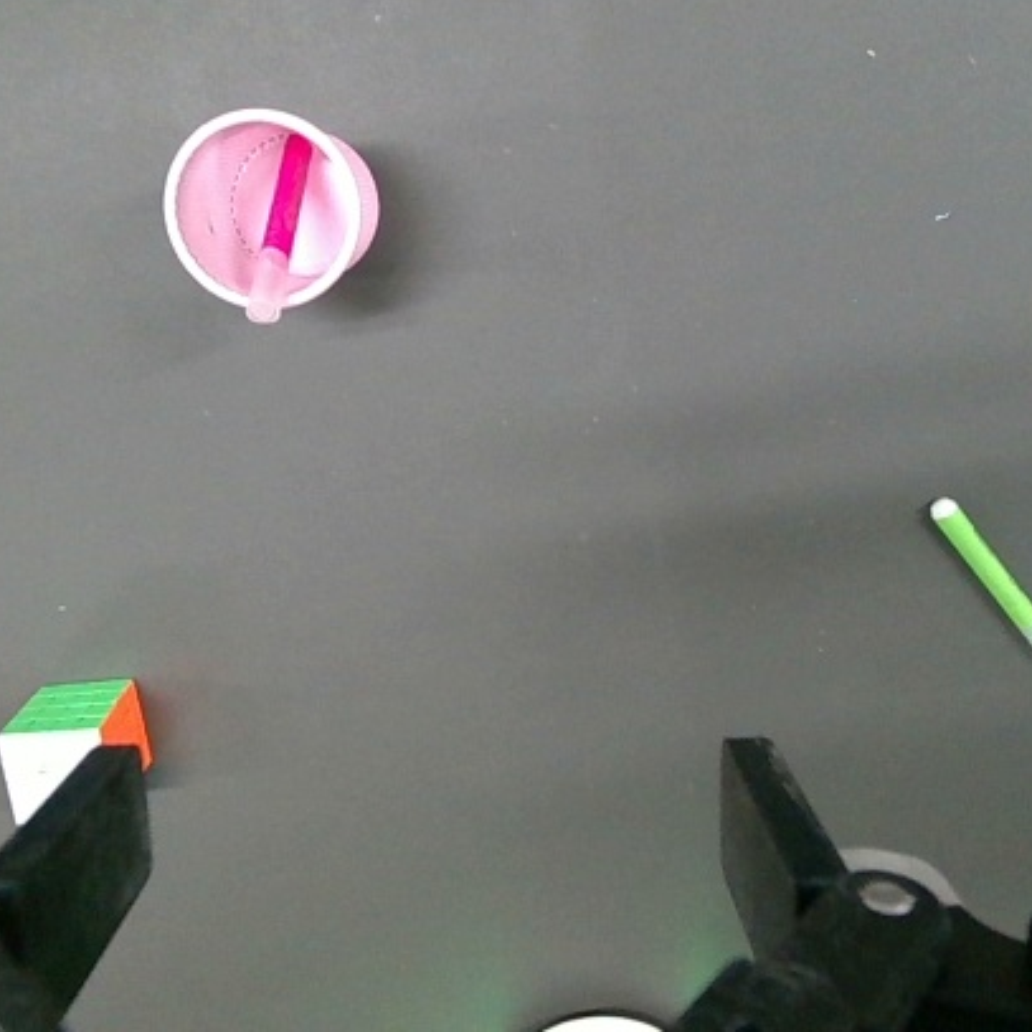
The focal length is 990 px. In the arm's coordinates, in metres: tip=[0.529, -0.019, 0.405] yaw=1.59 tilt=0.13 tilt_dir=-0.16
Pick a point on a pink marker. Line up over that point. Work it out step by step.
Pink marker: pixel (270, 285)
Spot straight below the gripper: (498, 390)
Offset right in the picture ≈ -0.101 m
Offset up in the picture ≈ 0.068 m
Picture right, in the arm's axes = (cos(yaw), sin(yaw)) = (cos(1.59), sin(1.59)) = (-0.019, 1.000)
Picture up, in the arm's axes = (-sin(yaw), cos(yaw)) = (-1.000, -0.019)
Move = offset right × picture right + offset up × picture up = -0.101 × (-0.019, 1.000) + 0.068 × (-1.000, -0.019) = (-0.066, -0.102) m
Target = tip + move = (0.529, -0.019) + (-0.066, -0.102) = (0.463, -0.121) m
Length of the move = √((-0.066)² + (-0.102)²) = 0.121 m
Lined up already (within 0.02 m)? 0.121 ≥ 0.02, so no
